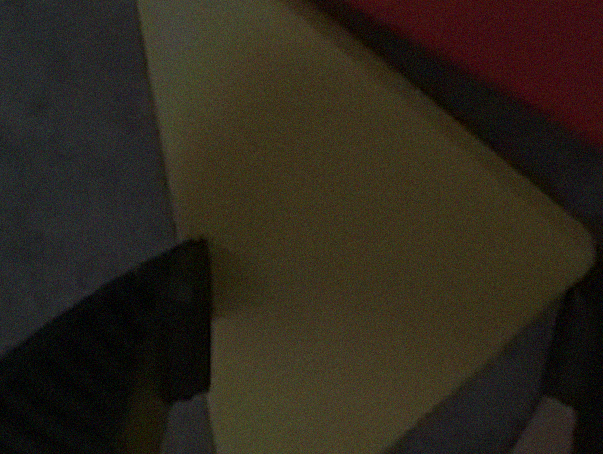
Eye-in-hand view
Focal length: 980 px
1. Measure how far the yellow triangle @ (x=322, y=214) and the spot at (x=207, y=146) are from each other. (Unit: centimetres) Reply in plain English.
From the yellow triangle @ (x=322, y=214) to the spot at (x=207, y=146) it is 1.6 cm.
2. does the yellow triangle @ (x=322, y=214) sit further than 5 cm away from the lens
yes
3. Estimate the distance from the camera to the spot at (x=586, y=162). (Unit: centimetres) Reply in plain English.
Seen from the camera, the spot at (x=586, y=162) lies at a depth of 12.6 cm.
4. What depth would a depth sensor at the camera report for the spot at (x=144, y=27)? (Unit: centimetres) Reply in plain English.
The spot at (x=144, y=27) is at a depth of 11.5 cm.
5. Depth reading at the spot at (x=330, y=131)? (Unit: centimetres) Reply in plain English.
The spot at (x=330, y=131) appears at a camera distance of 11.2 cm.
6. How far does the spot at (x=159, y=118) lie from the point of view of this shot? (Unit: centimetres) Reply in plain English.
The spot at (x=159, y=118) sits 12.0 cm from the camera.
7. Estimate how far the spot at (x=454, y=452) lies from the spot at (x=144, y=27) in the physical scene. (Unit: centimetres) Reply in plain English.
The vector from the spot at (x=144, y=27) to the spot at (x=454, y=452) has a length of 7.4 cm.
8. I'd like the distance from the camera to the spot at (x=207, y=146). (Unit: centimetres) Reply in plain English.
From the lens, the spot at (x=207, y=146) is about 11.6 cm away.
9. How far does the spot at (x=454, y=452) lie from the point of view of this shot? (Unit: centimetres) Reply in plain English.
The depth of the spot at (x=454, y=452) is 14.5 cm.
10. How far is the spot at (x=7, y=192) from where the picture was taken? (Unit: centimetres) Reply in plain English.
From the viewpoint of this photo, the spot at (x=7, y=192) is 12.7 cm away.
